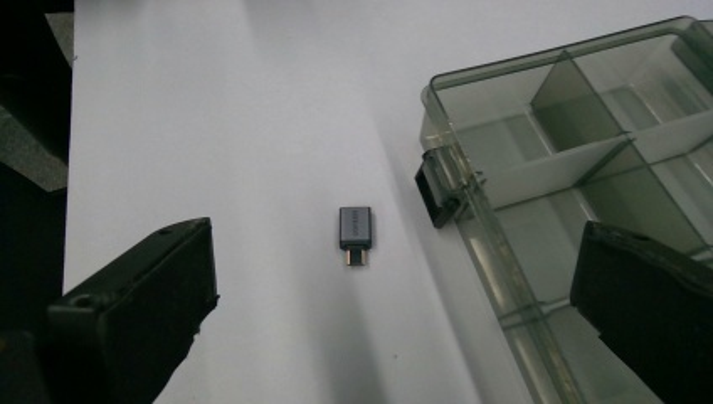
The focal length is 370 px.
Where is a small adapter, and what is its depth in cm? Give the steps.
Location: (355, 216)
Edge pixels: (355, 207), (355, 265)
Size in the image = 265 - 207 = 58 px
Real size: about 2.6 cm
Distance from the camera = focal length * real size / size in the image = 370 * 2.6 / 58 = 16.6 cm
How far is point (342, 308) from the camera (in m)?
0.156
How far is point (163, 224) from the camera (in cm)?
17.4
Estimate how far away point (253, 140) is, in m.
0.193
